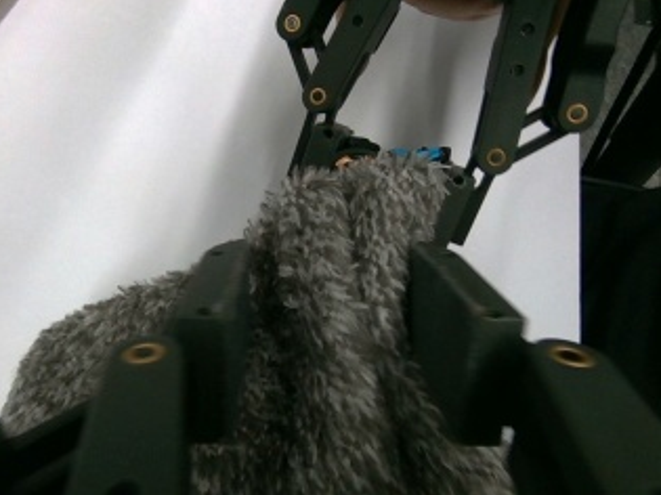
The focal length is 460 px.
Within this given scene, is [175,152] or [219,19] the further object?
[219,19]

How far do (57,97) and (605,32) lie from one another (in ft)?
0.73

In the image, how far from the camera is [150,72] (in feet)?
0.72

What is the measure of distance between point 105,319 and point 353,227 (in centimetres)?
6.1

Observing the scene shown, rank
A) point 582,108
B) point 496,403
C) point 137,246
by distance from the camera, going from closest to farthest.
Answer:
point 496,403 < point 582,108 < point 137,246

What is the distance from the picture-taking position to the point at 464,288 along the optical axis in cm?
8.0

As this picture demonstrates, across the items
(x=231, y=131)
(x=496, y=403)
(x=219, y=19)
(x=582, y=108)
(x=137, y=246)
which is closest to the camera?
(x=496, y=403)

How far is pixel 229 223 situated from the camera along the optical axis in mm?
196

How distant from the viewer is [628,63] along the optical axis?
3.701ft

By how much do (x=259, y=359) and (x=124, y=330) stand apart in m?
0.03

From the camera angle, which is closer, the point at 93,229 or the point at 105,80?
the point at 93,229

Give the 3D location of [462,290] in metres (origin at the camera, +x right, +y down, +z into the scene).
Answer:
(0.022, 0.007, 0.079)

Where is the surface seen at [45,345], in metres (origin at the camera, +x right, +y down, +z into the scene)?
(-0.066, 0.023, 0.100)

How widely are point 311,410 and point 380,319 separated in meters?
0.02

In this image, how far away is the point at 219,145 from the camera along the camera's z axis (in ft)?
0.69

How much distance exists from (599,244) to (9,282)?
341 millimetres

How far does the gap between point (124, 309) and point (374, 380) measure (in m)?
0.06

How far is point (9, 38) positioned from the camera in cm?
22.2

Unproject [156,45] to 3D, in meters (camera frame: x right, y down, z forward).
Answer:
(-0.091, -0.105, 0.228)

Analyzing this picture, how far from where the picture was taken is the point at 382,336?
90mm

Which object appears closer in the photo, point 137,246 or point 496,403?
point 496,403

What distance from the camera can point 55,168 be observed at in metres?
0.20

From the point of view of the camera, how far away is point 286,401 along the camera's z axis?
0.09 m
